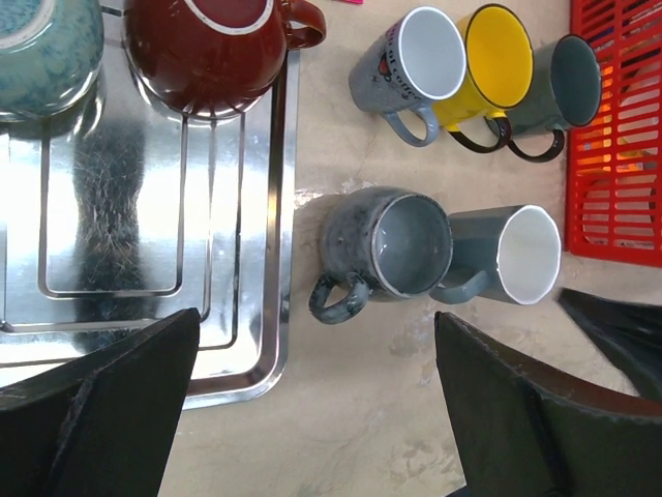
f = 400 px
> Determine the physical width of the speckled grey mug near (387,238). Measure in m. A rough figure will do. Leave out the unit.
0.10
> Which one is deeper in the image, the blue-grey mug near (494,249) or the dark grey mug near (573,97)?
dark grey mug
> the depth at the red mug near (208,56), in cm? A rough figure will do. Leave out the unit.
24
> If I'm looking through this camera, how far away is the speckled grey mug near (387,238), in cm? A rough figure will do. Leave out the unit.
38
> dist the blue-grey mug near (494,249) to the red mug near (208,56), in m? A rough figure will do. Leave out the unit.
0.24
